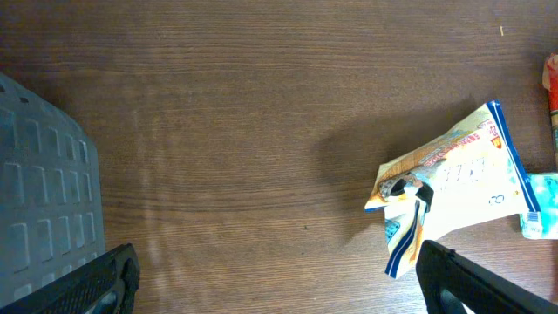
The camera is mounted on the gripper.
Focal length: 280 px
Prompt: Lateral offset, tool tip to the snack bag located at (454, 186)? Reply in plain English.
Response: Should be 18.6 centimeters to the right.

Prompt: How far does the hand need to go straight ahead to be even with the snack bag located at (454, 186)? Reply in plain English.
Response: The snack bag located at (454, 186) is 18.5 centimeters ahead.

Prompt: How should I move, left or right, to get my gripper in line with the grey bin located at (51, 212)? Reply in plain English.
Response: My answer: left.

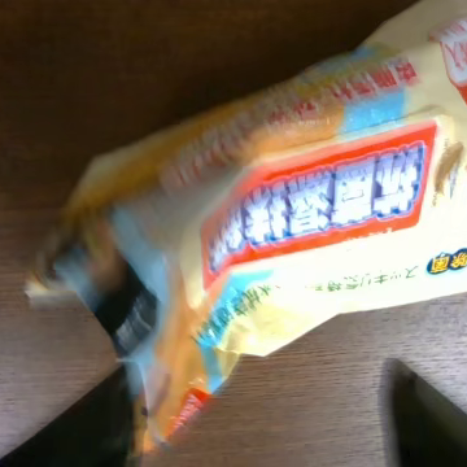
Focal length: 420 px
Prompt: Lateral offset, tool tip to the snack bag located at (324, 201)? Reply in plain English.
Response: Should be 2.1 centimeters to the right.

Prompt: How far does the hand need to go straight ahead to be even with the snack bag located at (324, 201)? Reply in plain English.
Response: The snack bag located at (324, 201) is 5.9 centimeters ahead.

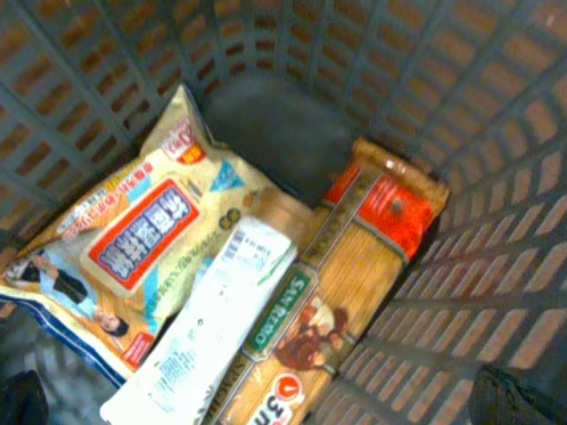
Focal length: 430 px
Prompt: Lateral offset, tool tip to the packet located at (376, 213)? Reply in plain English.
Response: Should be 8.9 centimeters to the right.

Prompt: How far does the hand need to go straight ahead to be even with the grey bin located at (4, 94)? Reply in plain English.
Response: The grey bin located at (4, 94) is 15.6 centimeters ahead.

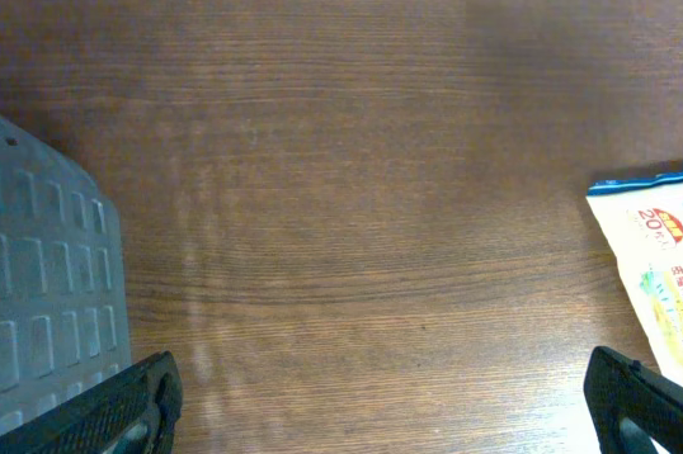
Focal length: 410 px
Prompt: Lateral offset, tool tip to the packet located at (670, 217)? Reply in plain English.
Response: Should be 22.3 centimeters to the right.

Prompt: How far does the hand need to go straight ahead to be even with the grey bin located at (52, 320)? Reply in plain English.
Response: The grey bin located at (52, 320) is 9.9 centimeters ahead.

